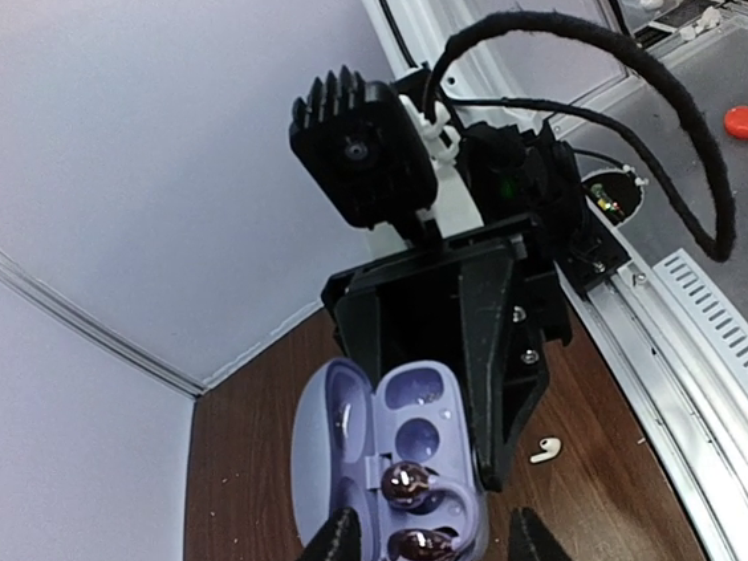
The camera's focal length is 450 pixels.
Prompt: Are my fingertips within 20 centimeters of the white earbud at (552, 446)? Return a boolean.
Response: False

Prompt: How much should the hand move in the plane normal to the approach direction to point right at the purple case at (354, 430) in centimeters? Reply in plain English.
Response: 2.3 centimeters to the left and 0.3 centimeters up.

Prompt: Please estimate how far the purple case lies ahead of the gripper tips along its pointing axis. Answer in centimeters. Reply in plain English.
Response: That'd be 3.2 centimeters.

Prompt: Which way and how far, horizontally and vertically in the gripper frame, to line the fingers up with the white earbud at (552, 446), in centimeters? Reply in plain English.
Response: You'd move 10.6 centimeters to the right and 18.7 centimeters down.

